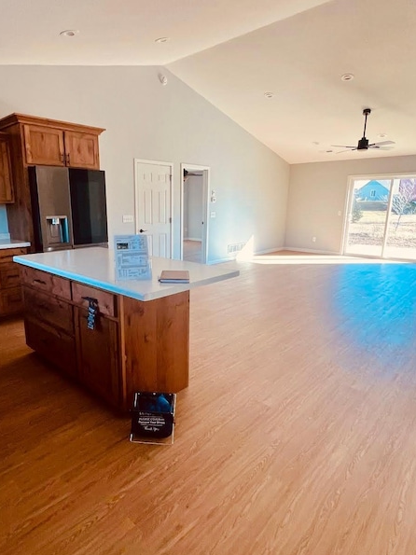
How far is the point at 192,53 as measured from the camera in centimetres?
483

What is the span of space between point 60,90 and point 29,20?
194 centimetres

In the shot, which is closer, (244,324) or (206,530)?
(206,530)

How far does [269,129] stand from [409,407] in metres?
6.59

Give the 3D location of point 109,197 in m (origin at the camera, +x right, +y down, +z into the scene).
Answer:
(-1.57, -1.26, 5.17)

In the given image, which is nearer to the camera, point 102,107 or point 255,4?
point 255,4

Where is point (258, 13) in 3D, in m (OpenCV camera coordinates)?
(0.49, -2.68, 3.51)

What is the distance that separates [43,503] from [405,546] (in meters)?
1.59

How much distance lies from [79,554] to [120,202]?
4739mm

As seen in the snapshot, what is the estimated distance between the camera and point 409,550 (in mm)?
1476

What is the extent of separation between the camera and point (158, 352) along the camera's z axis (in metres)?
2.24

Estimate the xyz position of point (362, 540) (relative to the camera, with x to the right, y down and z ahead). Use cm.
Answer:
(64, 111, 150)

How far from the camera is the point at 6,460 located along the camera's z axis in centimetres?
175

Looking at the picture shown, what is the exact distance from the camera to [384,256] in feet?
28.9

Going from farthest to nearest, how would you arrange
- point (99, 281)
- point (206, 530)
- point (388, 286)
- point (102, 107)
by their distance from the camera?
point (388, 286), point (102, 107), point (99, 281), point (206, 530)

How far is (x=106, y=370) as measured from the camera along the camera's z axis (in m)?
2.17

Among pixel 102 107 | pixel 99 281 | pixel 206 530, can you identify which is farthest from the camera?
pixel 102 107

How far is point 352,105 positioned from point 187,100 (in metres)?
2.80

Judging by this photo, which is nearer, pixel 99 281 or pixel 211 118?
pixel 99 281

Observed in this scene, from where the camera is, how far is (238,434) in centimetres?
210

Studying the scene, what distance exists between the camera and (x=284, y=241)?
10445 millimetres

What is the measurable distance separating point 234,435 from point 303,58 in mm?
4865

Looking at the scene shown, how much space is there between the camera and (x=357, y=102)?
573cm
